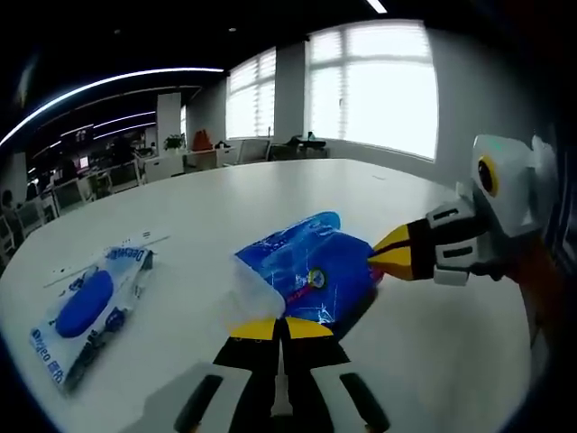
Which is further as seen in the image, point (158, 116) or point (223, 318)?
point (158, 116)

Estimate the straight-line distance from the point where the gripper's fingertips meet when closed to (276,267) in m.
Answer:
0.03

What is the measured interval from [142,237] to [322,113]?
2.47m

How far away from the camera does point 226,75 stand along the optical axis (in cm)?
321.3

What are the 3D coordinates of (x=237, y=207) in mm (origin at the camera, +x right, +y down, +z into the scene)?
(-103, -48, 408)

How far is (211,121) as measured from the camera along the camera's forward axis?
4.14m

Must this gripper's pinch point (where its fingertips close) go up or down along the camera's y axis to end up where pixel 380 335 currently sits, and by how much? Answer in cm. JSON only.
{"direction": "down", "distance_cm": 4.5}

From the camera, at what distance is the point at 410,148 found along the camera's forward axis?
144.9cm

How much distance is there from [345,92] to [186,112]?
223.24 inches

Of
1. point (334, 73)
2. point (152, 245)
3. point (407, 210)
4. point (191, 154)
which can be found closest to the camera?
point (152, 245)

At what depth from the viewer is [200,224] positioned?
0.33 m

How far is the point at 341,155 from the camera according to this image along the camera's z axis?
6.782ft

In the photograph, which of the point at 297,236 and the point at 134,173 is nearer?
the point at 297,236

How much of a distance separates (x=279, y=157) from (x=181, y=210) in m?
2.13

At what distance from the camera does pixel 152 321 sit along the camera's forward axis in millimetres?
139

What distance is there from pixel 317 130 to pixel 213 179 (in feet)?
6.73

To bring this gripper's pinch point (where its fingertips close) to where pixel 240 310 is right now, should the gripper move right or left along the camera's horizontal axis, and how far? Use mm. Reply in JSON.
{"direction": "left", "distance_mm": 40}

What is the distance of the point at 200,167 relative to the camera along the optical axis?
9.988ft

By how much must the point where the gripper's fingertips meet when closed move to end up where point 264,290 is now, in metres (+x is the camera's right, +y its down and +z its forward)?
(-0.019, 0.014, 0.070)

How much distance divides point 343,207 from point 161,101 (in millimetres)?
5907

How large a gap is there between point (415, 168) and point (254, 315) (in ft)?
6.32

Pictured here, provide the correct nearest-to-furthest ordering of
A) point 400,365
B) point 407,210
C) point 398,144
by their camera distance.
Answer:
point 400,365 → point 407,210 → point 398,144

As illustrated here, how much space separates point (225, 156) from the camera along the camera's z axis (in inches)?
116.08

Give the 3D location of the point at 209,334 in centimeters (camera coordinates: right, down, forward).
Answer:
(-6.5, 9.1, 14.0)

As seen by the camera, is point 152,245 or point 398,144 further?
point 398,144

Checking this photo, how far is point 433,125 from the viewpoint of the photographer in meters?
1.17

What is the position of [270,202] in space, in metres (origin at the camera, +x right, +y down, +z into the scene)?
(-0.032, -0.063, 0.440)
